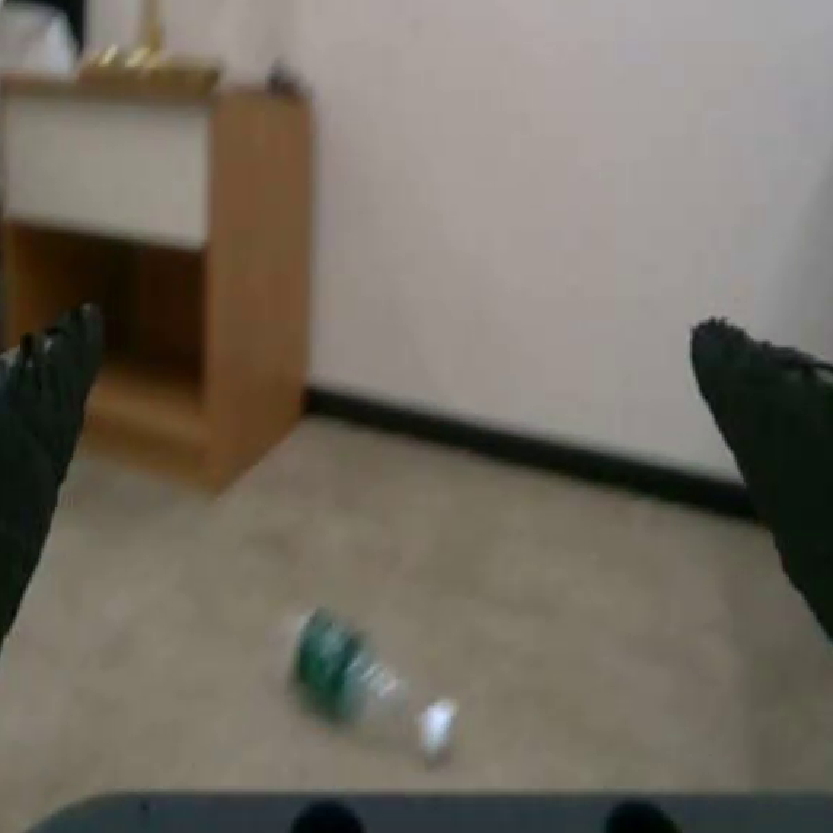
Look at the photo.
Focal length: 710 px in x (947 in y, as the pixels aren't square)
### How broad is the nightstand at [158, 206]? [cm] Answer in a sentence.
The real-world width of the nightstand at [158, 206] is close to 50.2 cm.

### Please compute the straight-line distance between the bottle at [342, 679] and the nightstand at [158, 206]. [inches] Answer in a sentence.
The nightstand at [158, 206] lies at a distance from the bottle at [342, 679] of about 22.6 in.

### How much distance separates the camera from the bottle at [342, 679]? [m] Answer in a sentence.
The range from the camera to the bottle at [342, 679] is 0.662 m.

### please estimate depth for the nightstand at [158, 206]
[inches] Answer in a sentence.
Along the camera's viewing axis, the nightstand at [158, 206] is 39.6 in out.

